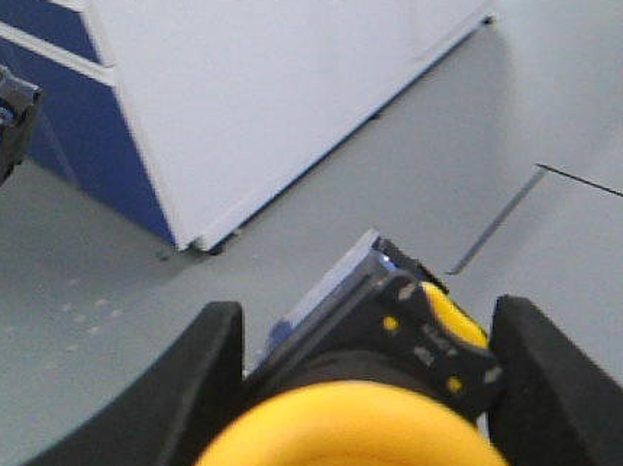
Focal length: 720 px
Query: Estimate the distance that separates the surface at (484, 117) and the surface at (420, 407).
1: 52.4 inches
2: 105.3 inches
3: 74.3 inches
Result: 3
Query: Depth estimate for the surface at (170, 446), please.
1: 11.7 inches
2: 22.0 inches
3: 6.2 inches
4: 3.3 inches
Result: 4
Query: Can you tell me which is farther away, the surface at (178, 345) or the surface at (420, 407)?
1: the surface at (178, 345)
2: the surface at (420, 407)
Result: 1
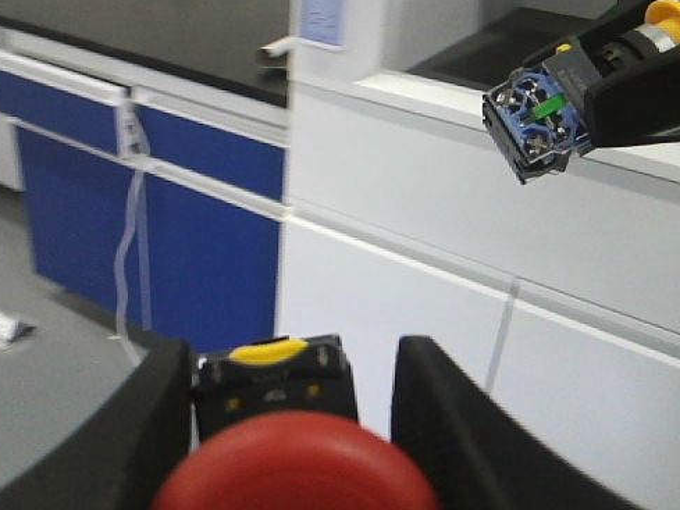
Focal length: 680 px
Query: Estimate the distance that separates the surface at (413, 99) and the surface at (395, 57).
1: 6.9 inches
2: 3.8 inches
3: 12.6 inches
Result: 2
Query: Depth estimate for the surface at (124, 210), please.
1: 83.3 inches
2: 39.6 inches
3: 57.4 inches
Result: 3
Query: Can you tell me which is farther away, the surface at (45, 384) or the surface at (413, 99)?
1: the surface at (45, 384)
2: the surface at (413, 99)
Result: 1
